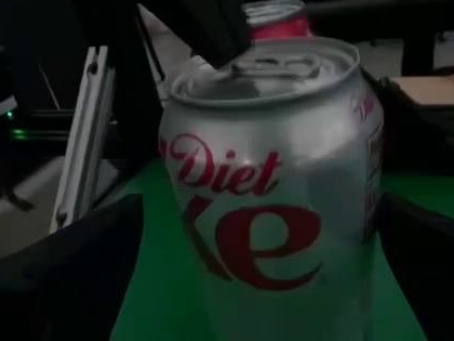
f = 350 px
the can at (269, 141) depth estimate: 79 mm.
